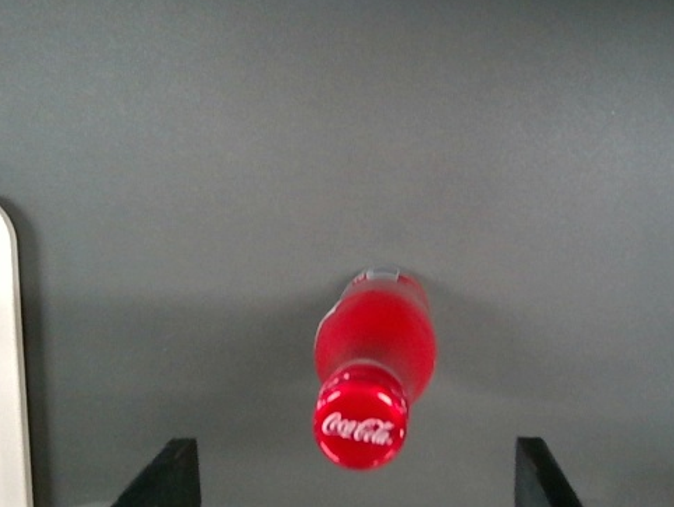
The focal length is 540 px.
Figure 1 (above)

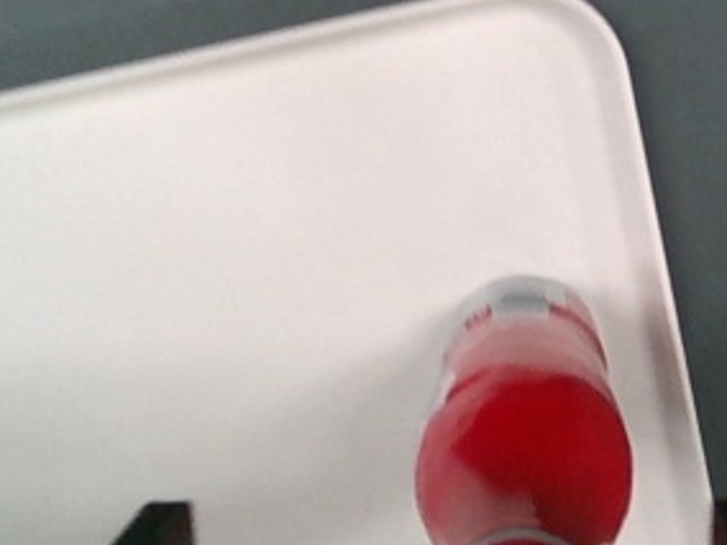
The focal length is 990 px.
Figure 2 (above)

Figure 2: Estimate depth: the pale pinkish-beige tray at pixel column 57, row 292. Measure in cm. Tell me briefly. Roughly 32.7 cm from the viewpoint.
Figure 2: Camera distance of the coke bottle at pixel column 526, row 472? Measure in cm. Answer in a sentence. The camera is 19.1 cm from the coke bottle at pixel column 526, row 472.
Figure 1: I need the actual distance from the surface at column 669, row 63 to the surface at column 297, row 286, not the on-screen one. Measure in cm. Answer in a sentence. That's roughly 25.0 cm.
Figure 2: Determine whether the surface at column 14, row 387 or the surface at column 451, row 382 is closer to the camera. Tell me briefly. Going with the surface at column 451, row 382.
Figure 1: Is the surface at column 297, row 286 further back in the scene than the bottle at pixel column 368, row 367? Yes.
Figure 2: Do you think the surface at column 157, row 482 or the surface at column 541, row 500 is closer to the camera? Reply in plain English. The surface at column 541, row 500, by the look of it.
